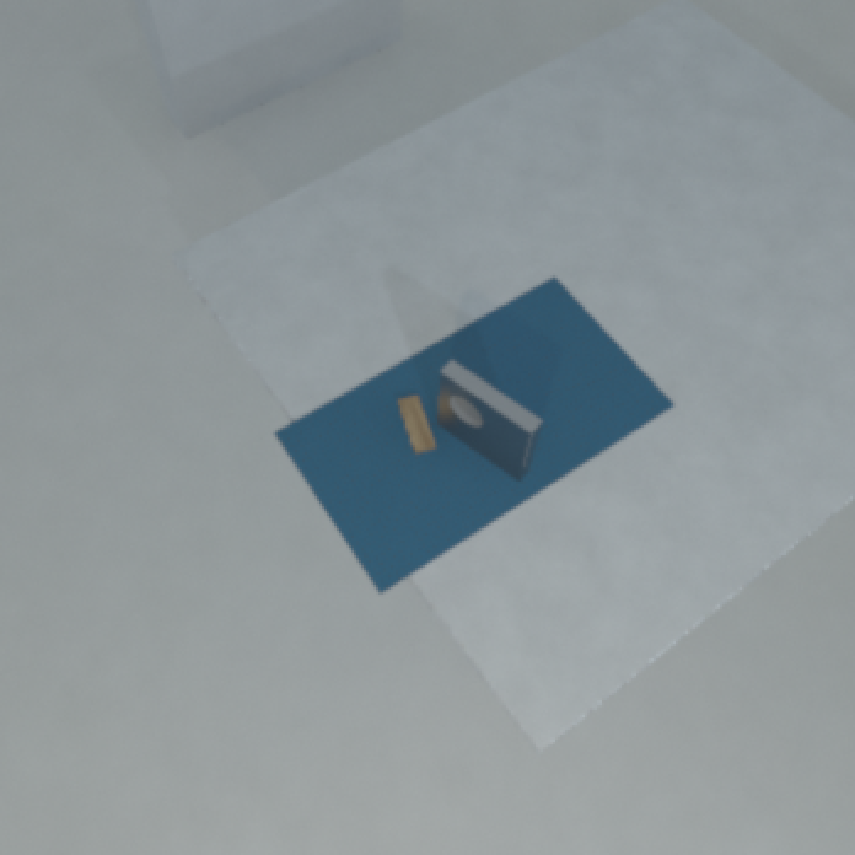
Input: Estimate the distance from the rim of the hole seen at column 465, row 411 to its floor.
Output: approx. 1.0 centimetres
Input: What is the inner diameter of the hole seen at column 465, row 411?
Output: approx. 5.4 centimetres
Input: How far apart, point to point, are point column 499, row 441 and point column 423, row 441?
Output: approx. 12.0 centimetres
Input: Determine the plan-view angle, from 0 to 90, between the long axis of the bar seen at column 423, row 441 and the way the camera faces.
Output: approx. 19 deg
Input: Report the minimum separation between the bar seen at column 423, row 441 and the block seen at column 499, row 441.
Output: approx. 1.4 centimetres
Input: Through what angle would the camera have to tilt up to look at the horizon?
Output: approx. 62 deg
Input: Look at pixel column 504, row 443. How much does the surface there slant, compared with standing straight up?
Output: approx. 0 deg
